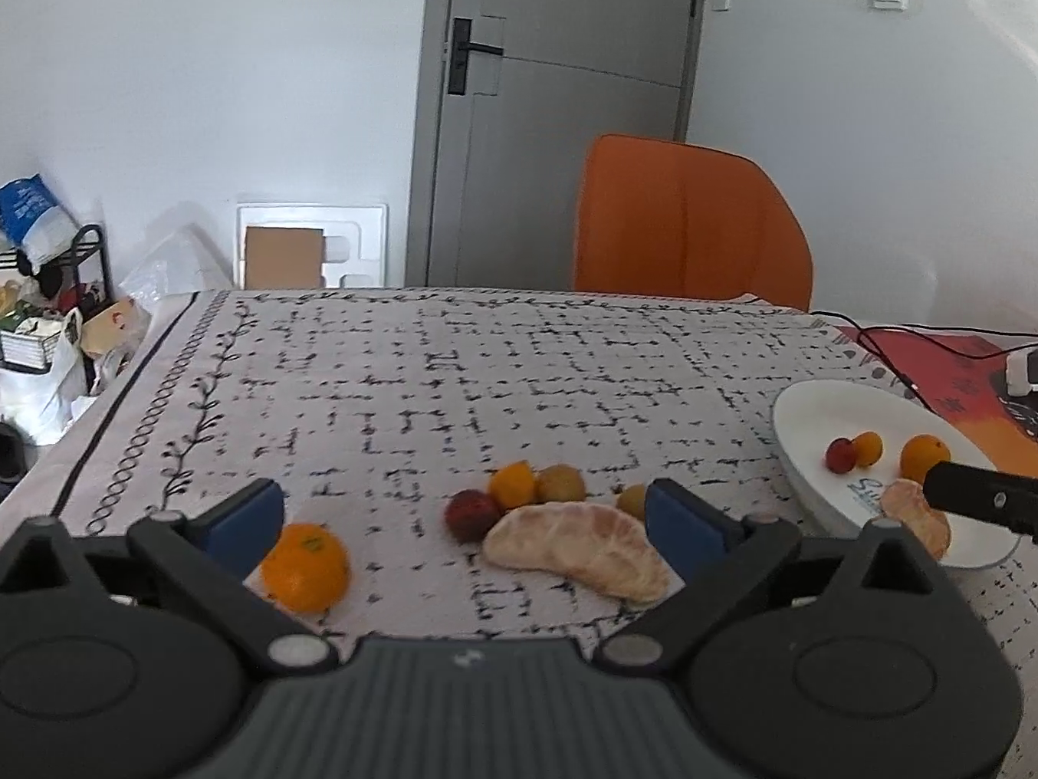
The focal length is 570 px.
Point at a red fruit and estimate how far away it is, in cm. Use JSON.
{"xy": [474, 513], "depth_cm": 26.3}
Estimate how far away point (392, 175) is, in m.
1.657
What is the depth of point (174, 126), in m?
1.467
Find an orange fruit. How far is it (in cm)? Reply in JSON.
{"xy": [925, 451], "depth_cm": 29.9}
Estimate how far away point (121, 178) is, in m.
1.497
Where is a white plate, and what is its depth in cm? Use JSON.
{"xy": [815, 412], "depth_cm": 35.6}
